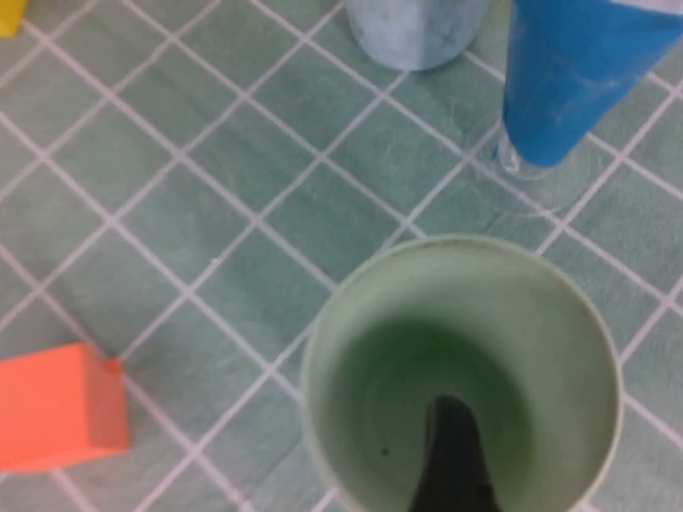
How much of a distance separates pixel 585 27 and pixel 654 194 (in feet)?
0.440

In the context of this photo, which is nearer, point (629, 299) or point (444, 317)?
point (444, 317)

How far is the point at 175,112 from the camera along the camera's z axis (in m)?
0.304

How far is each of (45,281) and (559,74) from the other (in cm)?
21.8

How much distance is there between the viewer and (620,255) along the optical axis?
27.0 cm

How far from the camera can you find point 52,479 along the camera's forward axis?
0.249 metres

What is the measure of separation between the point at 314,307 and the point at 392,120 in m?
0.097

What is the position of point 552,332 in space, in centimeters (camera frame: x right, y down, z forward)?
(6.5, 2.0, 19.3)

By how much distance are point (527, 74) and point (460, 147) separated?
0.272 ft

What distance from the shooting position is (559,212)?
0.278m

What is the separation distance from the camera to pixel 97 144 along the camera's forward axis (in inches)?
11.82

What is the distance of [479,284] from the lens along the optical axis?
202 millimetres

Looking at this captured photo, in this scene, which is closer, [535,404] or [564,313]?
[564,313]

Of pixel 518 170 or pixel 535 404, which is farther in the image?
pixel 518 170

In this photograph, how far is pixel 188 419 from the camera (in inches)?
10.01

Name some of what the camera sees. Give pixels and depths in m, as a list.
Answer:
- green cup (374,352): 0.225 m

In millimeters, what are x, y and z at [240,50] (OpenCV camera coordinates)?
(-45, -104, 314)

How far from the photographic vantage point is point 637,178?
28.2 centimetres
